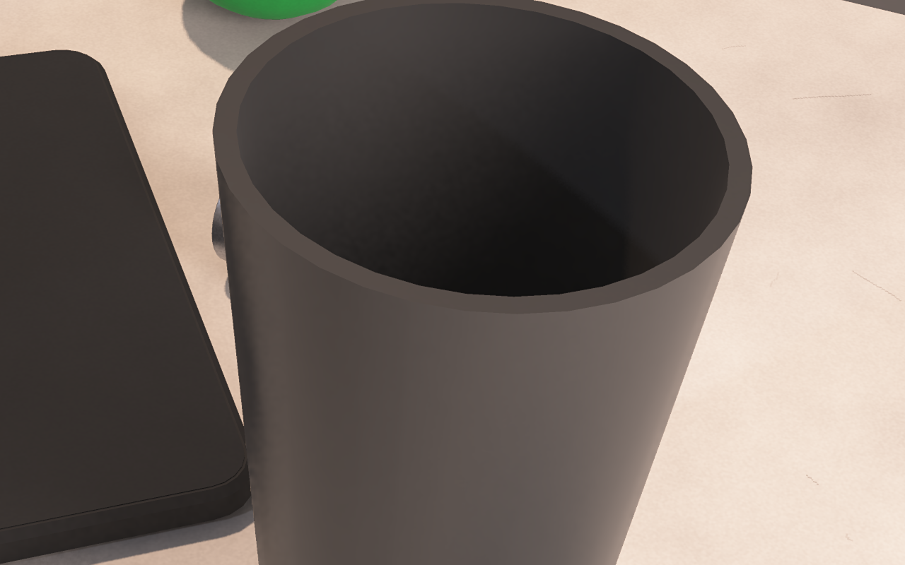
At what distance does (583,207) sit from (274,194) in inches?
1.83

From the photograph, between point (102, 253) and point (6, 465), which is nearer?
point (6, 465)

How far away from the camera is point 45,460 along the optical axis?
332mm

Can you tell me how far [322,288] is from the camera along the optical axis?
0.712 ft

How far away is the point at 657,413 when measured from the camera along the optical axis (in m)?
0.243

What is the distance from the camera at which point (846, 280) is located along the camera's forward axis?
0.404 m

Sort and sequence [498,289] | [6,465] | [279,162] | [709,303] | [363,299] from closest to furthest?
[363,299] < [709,303] < [279,162] < [498,289] < [6,465]

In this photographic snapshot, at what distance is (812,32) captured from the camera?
1.578 feet

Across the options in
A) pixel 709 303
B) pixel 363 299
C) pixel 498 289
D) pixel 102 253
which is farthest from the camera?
pixel 102 253

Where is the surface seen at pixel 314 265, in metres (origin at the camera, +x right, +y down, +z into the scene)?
(-0.016, -0.002, 0.215)

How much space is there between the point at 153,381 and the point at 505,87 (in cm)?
11.3

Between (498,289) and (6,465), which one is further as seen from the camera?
(6,465)

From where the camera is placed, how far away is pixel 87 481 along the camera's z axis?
0.329 metres

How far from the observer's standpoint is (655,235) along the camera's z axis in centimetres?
26.3

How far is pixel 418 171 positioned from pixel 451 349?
0.213ft

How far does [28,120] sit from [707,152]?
206 mm

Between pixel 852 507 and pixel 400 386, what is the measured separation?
0.512 feet

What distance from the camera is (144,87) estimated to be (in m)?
0.436

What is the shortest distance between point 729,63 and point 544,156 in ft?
0.668

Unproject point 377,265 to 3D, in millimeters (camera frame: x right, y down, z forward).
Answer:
(-11, -3, 284)

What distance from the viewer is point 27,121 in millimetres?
408

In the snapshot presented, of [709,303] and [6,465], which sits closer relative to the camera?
[709,303]

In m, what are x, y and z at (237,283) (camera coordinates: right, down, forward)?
(-0.027, 0.000, 0.236)
